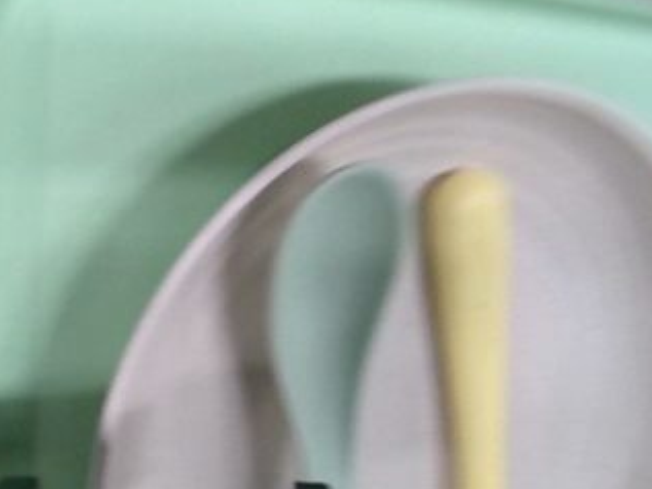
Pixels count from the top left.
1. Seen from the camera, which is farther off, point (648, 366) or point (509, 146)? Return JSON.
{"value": "point (648, 366)"}
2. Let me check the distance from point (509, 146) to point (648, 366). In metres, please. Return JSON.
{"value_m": 0.094}
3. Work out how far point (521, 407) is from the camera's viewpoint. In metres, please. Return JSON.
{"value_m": 0.253}
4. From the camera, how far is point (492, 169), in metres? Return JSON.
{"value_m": 0.227}
